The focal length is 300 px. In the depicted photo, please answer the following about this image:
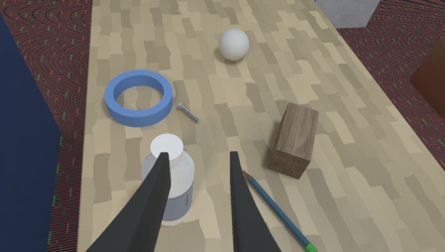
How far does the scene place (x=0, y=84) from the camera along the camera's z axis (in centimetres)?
94.1

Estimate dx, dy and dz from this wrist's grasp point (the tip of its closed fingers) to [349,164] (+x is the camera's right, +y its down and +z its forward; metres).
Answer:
(0.202, 0.038, 0.315)

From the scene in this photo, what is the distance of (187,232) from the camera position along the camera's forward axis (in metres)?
0.358

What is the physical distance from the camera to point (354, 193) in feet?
1.373

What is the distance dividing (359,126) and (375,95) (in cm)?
9.6

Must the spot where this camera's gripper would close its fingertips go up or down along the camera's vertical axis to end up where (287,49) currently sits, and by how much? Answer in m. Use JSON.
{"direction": "up", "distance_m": 0.176}

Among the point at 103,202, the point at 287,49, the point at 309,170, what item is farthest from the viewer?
the point at 287,49

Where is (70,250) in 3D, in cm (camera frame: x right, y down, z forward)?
(-59.6, 49.1, 117.1)

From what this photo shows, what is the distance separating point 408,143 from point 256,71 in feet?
0.930

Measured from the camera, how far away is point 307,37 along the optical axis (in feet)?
2.128

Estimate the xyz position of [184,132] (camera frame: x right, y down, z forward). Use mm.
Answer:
(-58, 11, 450)

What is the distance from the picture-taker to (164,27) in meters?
0.611

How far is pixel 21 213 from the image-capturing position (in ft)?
3.235

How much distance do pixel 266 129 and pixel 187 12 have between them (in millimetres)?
348

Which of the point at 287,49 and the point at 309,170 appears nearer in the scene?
the point at 309,170

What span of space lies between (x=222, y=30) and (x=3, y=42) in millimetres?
822

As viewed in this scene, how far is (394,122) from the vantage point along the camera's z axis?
0.515 metres

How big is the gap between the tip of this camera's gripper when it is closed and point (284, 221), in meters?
0.273

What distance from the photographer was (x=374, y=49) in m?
2.292

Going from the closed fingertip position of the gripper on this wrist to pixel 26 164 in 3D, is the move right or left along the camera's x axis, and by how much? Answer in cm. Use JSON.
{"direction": "left", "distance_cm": 69.2}

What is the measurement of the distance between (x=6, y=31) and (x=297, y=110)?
1.080m

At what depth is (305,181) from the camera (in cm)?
42.1

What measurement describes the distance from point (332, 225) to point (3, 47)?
3.707 ft

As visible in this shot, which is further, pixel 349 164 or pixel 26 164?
pixel 26 164

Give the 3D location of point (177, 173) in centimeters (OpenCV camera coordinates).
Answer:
(-4.3, 4.6, 28.7)

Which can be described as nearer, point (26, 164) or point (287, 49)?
point (287, 49)

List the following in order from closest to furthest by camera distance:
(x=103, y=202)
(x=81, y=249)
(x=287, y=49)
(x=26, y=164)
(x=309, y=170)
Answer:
(x=81, y=249)
(x=103, y=202)
(x=309, y=170)
(x=287, y=49)
(x=26, y=164)
